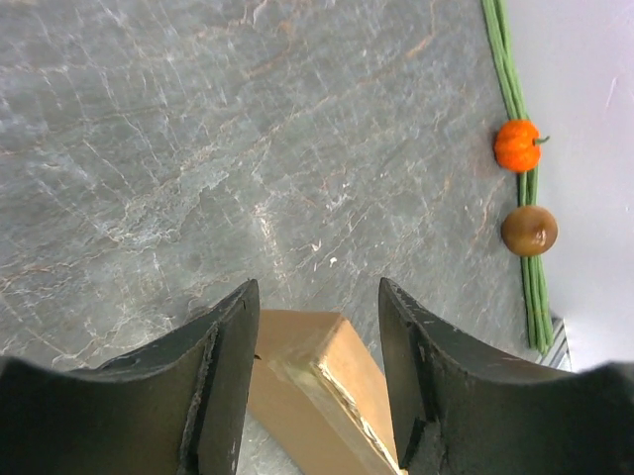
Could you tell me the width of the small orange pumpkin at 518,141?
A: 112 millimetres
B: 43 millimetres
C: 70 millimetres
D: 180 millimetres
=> C
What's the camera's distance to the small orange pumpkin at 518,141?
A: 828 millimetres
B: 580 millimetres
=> B
